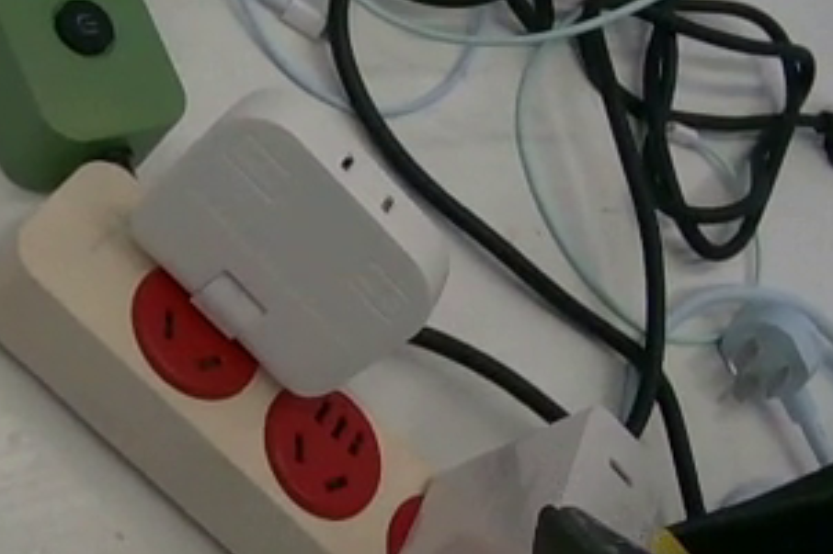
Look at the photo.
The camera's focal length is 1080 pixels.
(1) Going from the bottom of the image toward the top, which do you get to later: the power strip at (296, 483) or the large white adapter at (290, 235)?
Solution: the large white adapter
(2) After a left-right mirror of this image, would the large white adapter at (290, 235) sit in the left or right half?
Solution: right
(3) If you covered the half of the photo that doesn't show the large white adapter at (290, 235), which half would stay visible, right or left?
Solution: left
